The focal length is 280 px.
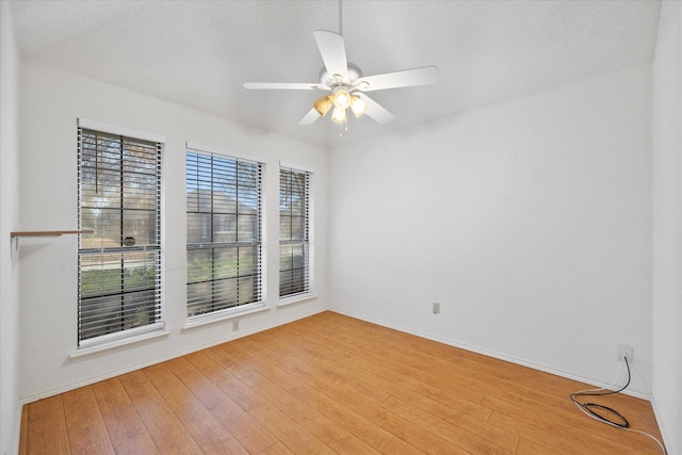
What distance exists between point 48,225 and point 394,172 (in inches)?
135

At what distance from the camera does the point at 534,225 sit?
8.79ft

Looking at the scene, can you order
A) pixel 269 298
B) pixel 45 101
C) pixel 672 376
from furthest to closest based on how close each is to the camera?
pixel 269 298 → pixel 45 101 → pixel 672 376

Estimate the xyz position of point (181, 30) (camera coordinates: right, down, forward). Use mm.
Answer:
(-1175, -1455, 2068)

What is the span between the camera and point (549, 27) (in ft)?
6.57

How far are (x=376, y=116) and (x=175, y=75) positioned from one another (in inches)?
71.3

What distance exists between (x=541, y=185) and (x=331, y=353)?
104 inches

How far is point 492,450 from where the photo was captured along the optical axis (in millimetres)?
1681

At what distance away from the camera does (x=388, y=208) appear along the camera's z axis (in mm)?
3797

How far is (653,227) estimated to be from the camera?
2.12 meters

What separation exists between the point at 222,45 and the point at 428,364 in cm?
335

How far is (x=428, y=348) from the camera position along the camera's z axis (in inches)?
122

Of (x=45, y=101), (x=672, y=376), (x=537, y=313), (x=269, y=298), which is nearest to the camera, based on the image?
(x=672, y=376)

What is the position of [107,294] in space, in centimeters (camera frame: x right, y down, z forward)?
(-212, 61, 254)

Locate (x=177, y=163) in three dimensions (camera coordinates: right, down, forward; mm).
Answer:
(-1690, -661, 2896)

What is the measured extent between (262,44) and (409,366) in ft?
10.2

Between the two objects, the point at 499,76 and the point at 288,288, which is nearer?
the point at 499,76

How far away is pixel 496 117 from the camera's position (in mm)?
2912

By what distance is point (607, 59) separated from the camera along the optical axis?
2184mm

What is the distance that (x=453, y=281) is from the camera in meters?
3.20

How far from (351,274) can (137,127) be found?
10.1 ft

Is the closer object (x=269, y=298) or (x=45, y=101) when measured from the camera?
(x=45, y=101)

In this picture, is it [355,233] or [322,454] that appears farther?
[355,233]
